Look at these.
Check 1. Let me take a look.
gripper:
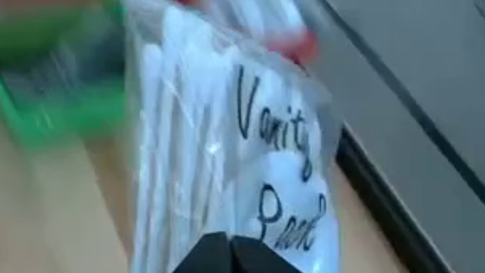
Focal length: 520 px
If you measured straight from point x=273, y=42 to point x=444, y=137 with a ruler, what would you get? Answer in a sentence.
The segment joining point x=273, y=42 and point x=444, y=137 has a length of 1.840 m.
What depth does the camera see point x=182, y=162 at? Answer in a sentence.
Seen from the camera, point x=182, y=162 lies at a depth of 0.130 m.
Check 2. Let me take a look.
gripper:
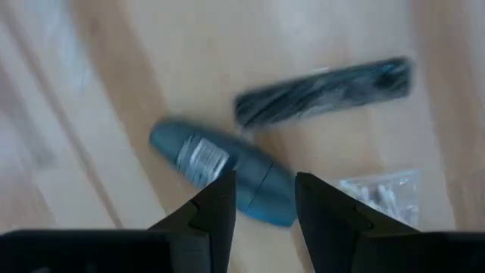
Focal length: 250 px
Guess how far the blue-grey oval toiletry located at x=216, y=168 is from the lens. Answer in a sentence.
The distance between the lens and the blue-grey oval toiletry located at x=216, y=168 is 0.158 m.
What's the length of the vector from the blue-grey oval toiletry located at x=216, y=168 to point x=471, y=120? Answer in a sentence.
Going straight from the blue-grey oval toiletry located at x=216, y=168 to point x=471, y=120 covers 0.193 m.
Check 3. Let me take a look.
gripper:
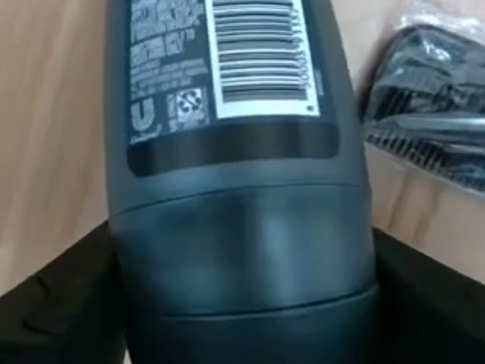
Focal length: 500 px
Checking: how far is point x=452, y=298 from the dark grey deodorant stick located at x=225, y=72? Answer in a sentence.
In the real scene, point x=452, y=298 and the dark grey deodorant stick located at x=225, y=72 are separated by 0.045 m, point to point.
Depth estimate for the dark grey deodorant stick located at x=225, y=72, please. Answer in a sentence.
The dark grey deodorant stick located at x=225, y=72 appears at a camera distance of 0.075 m.
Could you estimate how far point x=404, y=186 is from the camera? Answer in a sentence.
The distance from the camera to point x=404, y=186 is 0.114 m.
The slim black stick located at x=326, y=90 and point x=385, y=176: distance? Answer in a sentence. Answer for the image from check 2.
The 3D distance between the slim black stick located at x=326, y=90 and point x=385, y=176 comes to 0.086 m.
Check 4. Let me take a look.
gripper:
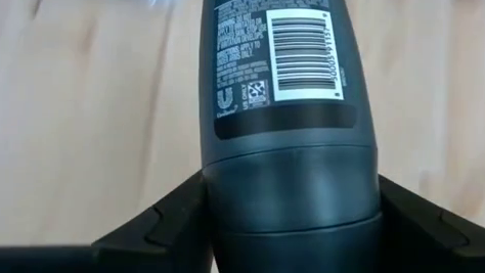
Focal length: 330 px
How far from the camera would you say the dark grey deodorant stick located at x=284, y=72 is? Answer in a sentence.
The dark grey deodorant stick located at x=284, y=72 lies at roughly 0.074 m from the camera.
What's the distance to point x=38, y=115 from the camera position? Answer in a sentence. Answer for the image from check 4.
The camera sees point x=38, y=115 at a depth of 0.194 m.
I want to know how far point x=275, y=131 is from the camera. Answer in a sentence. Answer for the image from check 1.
Point x=275, y=131 lies at roughly 0.136 m from the camera.
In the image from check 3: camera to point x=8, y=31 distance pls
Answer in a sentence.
Measured from the camera, point x=8, y=31 is 0.100 m away.
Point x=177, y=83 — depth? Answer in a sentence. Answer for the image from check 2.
The range from the camera to point x=177, y=83 is 0.180 m.
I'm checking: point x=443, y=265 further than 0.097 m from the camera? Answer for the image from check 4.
no
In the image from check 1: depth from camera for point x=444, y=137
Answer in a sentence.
Point x=444, y=137 sits 2.166 m from the camera.
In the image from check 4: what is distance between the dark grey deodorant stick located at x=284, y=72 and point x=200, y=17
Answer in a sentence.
The vector from the dark grey deodorant stick located at x=284, y=72 to point x=200, y=17 has a length of 0.163 m.
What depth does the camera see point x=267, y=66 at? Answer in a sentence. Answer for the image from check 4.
As far as I can tell, point x=267, y=66 is 0.075 m from the camera.
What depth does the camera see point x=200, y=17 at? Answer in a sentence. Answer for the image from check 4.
Relative to the camera, point x=200, y=17 sits at a depth of 0.219 m.
